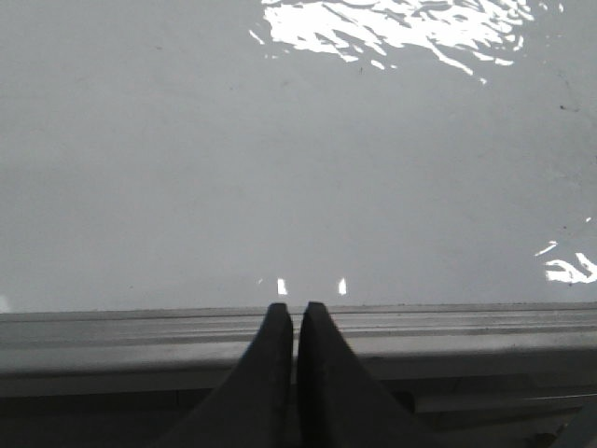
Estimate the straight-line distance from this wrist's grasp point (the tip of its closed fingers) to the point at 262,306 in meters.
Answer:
0.055

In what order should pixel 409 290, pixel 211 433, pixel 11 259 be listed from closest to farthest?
1. pixel 211 433
2. pixel 11 259
3. pixel 409 290

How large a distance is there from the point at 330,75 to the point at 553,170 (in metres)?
0.103

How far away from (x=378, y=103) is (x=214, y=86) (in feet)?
0.213

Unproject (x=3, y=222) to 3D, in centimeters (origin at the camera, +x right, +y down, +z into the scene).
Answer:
(-10.0, 0.6, 15.7)

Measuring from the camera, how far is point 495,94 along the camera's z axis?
0.637 feet

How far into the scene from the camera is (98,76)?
0.546 feet

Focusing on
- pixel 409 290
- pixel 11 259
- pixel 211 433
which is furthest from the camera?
pixel 409 290

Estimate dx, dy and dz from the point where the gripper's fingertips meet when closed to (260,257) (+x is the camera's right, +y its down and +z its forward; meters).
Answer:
(-0.014, -0.014, 0.055)

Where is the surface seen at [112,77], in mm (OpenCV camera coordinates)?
(-67, -46, 167)

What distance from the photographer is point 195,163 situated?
0.557 feet

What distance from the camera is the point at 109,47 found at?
168mm

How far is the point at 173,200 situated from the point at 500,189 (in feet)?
0.430

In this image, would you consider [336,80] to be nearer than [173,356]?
No

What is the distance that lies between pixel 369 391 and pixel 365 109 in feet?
0.421

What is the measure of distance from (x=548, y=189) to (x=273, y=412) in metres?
0.170

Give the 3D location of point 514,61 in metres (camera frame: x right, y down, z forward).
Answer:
(0.091, -0.061, 0.197)

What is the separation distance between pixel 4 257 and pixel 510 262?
18.8cm

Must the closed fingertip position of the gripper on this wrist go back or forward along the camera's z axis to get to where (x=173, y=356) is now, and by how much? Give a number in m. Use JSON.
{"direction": "forward", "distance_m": 0.041}

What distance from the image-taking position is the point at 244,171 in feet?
0.567

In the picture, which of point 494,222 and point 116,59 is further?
point 494,222

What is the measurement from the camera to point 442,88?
19.0 centimetres

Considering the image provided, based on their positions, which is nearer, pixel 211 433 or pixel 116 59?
pixel 211 433

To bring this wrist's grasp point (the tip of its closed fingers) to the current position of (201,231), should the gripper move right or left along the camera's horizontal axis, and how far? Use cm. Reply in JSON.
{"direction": "left", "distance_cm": 3.6}

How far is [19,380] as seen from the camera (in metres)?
0.149

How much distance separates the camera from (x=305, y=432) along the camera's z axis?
0.098m

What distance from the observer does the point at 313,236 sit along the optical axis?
0.575 ft
